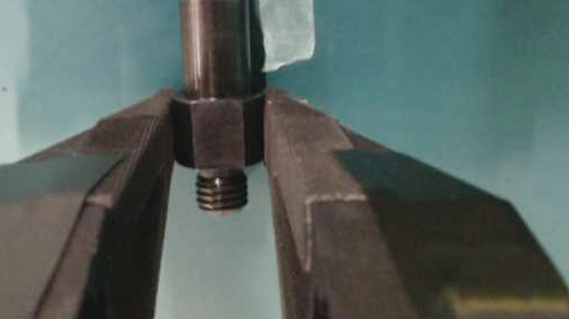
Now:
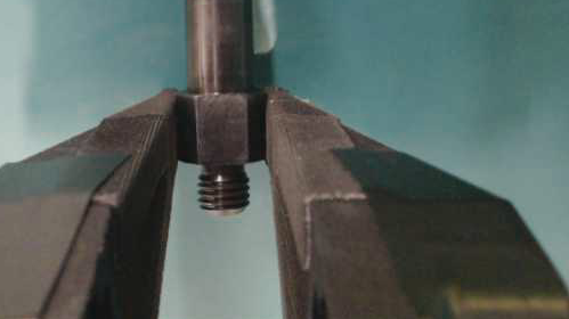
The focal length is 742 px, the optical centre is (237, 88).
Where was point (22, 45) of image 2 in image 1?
[17, 48]
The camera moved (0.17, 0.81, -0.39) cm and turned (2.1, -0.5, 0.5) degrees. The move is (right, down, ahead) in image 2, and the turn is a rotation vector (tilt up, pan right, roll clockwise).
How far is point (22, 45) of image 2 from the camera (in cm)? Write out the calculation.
In image 1: (17, 48)
Lens distortion: small
Without the rotation = (17, 48) rotated by (-2.1, 0.5, -0.5) degrees = (24, 77)
Parallax in y = 77 - 45 = 32 px
Pixels from centre = 77 - 88 = -11 px
Depth = (focal length * move down - pixels from centre * move ahead) / parallax = (742 * 0.81 - (-11) * (-0.39)) / 32 = (601.02 - 4.29) / 32 = 596.73 / 32 = 18.6 cm
